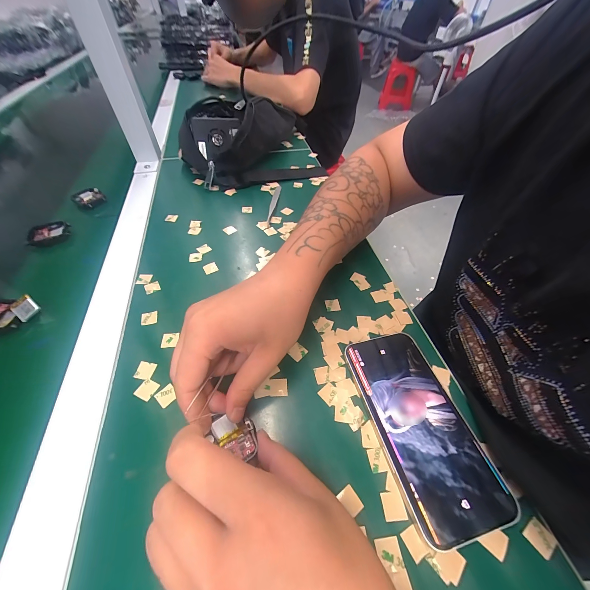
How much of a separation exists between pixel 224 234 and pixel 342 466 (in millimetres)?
300

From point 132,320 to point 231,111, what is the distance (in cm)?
44.6

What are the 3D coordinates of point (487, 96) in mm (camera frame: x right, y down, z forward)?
(159, -164, 211)

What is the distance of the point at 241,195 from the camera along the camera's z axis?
422 mm

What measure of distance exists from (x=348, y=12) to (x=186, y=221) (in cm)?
97.2

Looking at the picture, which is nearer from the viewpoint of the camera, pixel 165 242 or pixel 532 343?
pixel 532 343

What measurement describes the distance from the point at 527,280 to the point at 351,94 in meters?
1.048

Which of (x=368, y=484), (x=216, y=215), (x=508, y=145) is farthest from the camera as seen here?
(x=216, y=215)

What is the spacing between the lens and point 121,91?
417 millimetres

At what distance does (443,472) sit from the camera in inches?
7.04

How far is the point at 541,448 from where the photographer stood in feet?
0.584

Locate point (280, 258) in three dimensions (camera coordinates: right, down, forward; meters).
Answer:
(-0.012, -0.031, 0.217)

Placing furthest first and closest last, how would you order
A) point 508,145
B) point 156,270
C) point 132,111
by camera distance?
1. point 132,111
2. point 156,270
3. point 508,145

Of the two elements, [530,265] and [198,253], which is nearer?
[530,265]

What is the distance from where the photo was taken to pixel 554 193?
168 millimetres

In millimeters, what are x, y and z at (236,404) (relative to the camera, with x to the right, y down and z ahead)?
(-43, 80, 187)

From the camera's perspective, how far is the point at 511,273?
19.7cm

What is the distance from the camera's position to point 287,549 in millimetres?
105

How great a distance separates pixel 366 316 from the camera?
0.272 meters

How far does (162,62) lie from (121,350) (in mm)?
1467

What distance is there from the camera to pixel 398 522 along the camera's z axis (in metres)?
0.167

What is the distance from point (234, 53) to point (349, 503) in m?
1.357
